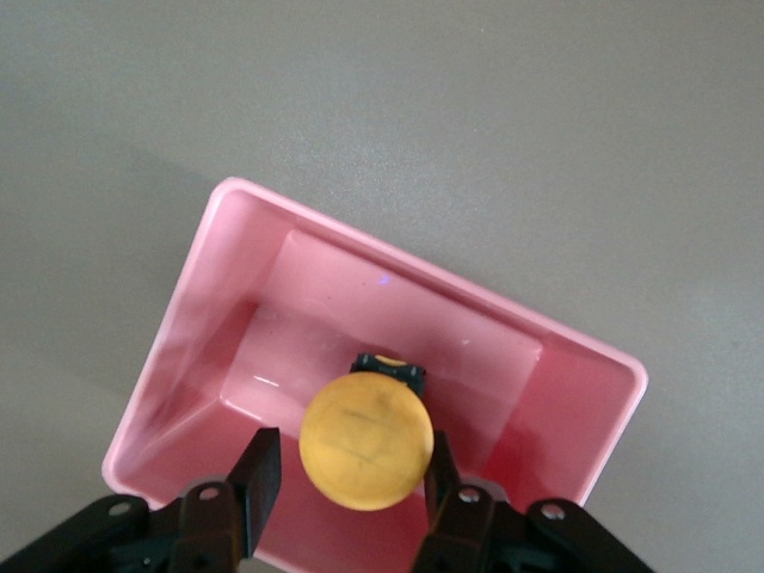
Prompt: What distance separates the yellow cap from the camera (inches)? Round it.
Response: The camera is 6 in from the yellow cap.

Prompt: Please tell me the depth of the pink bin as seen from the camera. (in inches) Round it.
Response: I'd say 6 in.

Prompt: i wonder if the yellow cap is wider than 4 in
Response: Nope.

